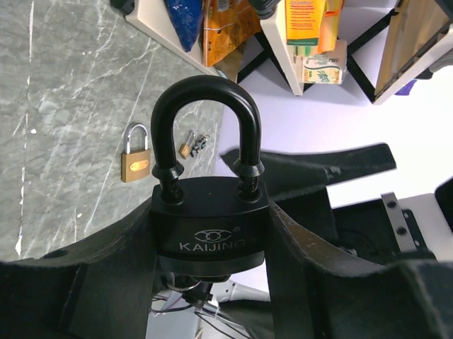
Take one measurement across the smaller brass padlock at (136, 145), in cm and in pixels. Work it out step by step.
Physical span ≈ 9.9 cm
Edges: (136, 123), (136, 179)
Span in the image = 179 - 123 = 56 px
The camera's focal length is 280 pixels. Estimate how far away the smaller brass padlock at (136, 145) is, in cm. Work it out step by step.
Depth = focal length * physical span / span in the image = 280 * 9.9 / 56 = 49.5 cm
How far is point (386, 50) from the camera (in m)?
0.67
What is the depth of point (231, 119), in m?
0.88
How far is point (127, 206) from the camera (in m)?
0.51
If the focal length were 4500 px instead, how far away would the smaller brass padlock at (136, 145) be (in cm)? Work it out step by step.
Depth = focal length * physical span / span in the image = 4500 * 9.9 / 56 = 795.5 cm
